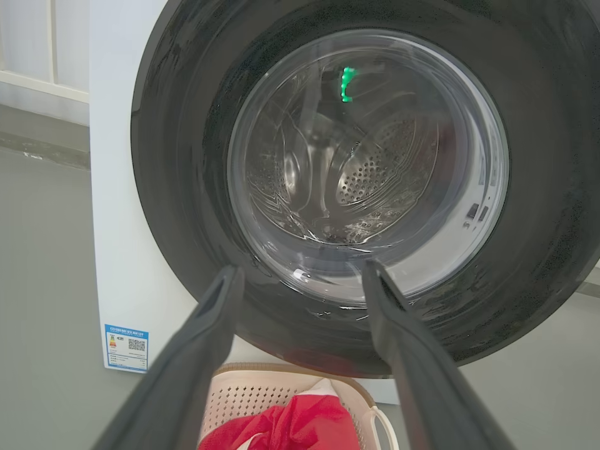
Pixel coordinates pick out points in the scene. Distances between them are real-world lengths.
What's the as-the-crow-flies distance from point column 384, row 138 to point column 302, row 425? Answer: 39.7 centimeters
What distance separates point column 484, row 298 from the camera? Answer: 34.0 centimeters
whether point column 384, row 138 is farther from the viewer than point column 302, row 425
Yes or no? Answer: no
